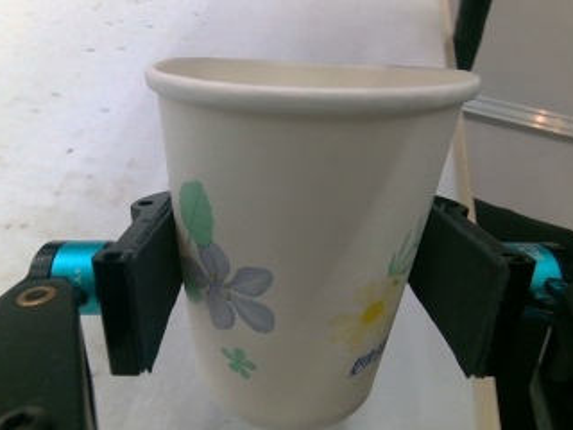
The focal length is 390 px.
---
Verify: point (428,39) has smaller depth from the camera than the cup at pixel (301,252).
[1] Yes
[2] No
[2] No
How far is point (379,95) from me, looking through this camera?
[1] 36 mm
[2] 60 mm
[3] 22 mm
[2] 60 mm
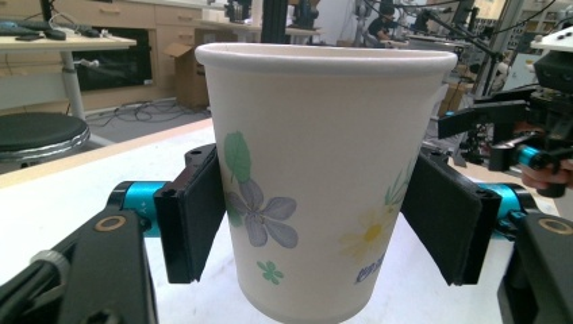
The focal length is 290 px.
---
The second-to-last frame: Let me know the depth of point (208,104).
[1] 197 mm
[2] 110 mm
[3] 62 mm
[3] 62 mm
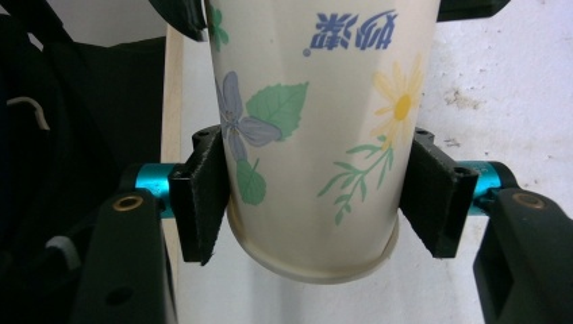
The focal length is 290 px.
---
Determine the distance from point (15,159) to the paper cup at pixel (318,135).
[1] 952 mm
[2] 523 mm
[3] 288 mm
[3] 288 mm
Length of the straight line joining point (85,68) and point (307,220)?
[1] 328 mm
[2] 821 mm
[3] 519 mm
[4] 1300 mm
[1] 328 mm
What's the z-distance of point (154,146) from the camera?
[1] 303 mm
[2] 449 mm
[1] 303 mm
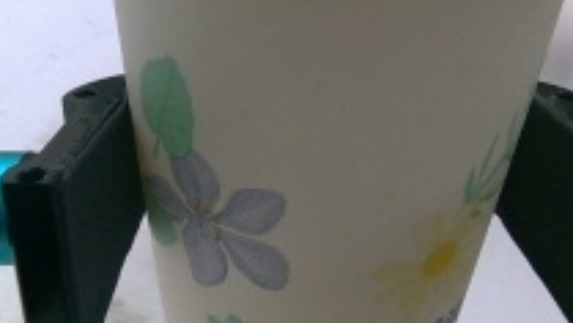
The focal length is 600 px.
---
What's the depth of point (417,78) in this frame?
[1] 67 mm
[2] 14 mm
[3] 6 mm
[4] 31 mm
[1] 67 mm
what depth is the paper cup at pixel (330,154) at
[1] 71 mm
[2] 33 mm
[1] 71 mm
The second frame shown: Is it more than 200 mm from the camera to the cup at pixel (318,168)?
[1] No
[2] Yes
[1] No
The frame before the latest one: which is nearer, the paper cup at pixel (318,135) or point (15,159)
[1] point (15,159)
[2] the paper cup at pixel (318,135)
[2] the paper cup at pixel (318,135)
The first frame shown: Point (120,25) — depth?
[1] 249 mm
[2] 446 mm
[1] 249 mm
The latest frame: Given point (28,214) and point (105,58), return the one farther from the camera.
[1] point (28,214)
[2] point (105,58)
[2] point (105,58)
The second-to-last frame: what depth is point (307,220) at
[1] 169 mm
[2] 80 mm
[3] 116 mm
[2] 80 mm
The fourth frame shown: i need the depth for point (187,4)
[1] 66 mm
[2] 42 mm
[1] 66 mm
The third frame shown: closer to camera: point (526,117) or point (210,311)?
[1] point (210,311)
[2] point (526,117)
[1] point (210,311)
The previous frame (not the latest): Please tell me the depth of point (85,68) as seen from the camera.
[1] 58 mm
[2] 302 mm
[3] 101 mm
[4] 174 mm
[2] 302 mm
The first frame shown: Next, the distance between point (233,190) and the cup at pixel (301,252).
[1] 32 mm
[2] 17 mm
[2] 17 mm
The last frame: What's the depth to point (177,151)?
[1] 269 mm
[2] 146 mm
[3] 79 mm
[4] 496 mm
[3] 79 mm
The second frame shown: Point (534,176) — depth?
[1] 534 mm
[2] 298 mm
[2] 298 mm
